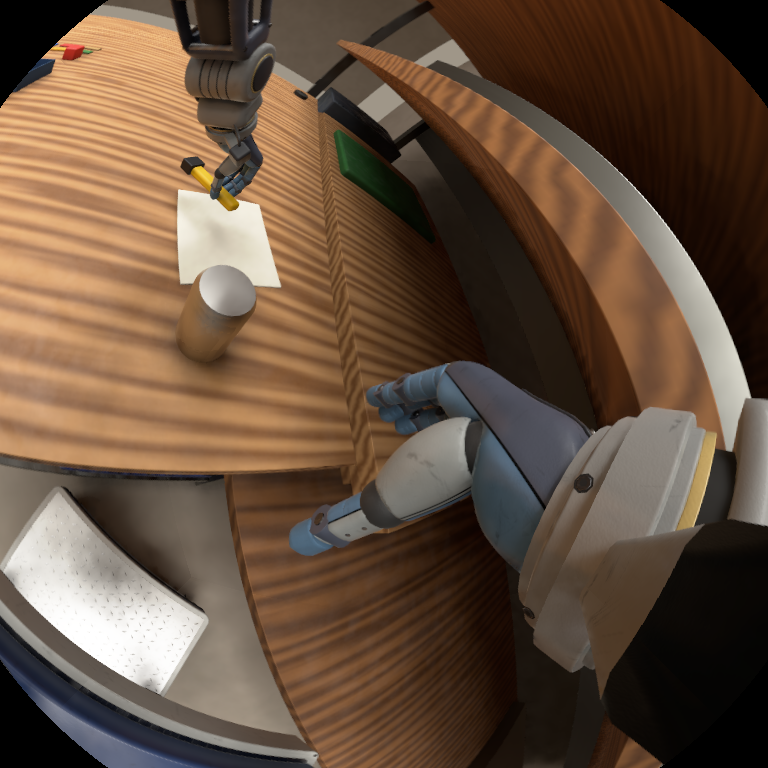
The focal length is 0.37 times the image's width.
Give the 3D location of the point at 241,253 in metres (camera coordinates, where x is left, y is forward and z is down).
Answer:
(0.238, 0.401, -0.218)

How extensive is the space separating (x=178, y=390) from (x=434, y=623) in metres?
0.91

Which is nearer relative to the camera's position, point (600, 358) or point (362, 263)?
point (600, 358)

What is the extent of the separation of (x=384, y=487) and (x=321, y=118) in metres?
1.78

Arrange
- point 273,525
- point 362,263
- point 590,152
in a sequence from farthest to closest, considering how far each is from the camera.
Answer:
1. point 362,263
2. point 273,525
3. point 590,152

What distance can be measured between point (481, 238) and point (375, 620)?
1731 mm

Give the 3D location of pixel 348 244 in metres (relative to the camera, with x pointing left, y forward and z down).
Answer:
(0.093, 0.682, -0.365)

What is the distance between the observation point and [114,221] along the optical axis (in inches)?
9.05

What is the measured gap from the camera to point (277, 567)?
1.421 feet

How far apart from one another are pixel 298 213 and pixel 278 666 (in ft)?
3.16

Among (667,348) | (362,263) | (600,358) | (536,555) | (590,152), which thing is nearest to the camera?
(536,555)

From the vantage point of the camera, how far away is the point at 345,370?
0.57 m

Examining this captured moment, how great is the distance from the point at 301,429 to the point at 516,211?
0.43 metres

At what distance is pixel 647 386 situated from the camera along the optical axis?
0.10 m

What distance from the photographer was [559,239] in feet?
0.47

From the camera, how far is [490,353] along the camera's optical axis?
174.2 centimetres

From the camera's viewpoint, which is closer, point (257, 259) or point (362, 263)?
point (257, 259)

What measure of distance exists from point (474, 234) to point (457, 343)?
140.6cm

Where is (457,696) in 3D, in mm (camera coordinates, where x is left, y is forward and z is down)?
(-266, 553, 1130)

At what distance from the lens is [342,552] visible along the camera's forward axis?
0.55 meters

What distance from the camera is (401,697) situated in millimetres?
439

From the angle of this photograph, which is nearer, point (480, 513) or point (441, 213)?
point (480, 513)

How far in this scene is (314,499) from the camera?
55.7 centimetres
